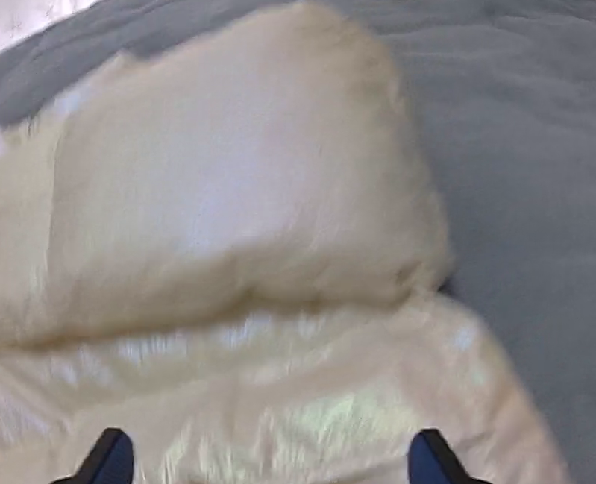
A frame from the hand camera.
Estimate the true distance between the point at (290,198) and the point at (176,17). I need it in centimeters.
59.5 centimeters
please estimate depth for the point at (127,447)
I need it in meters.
Approximately 0.101 meters.
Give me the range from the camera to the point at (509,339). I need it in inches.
Close to 8.1 inches.
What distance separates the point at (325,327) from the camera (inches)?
Close to 7.2 inches.
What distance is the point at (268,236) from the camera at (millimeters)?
Roughly 194 millimeters from the viewpoint.
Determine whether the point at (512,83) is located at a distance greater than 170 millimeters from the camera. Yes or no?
Yes
